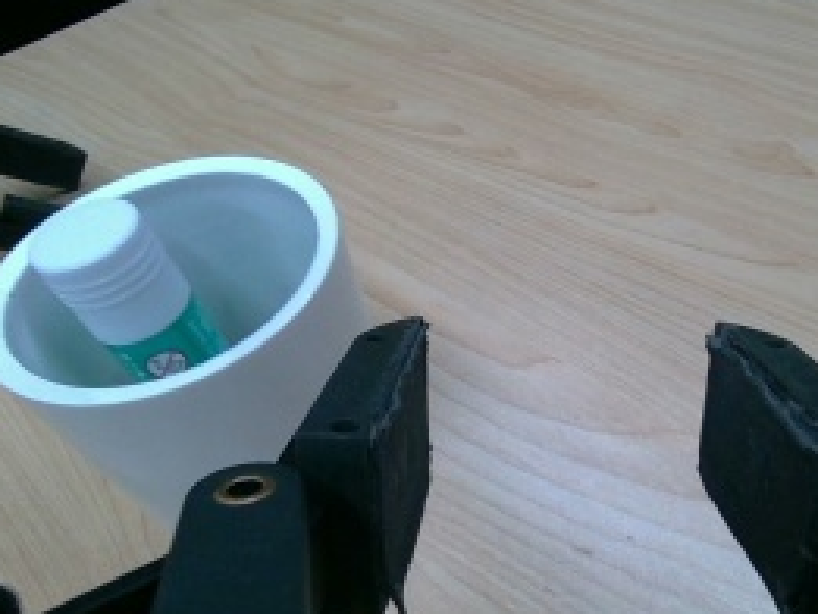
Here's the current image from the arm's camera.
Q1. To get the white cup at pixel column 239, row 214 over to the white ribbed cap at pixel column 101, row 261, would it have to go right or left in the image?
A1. left

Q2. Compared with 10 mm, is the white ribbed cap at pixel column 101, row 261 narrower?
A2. No

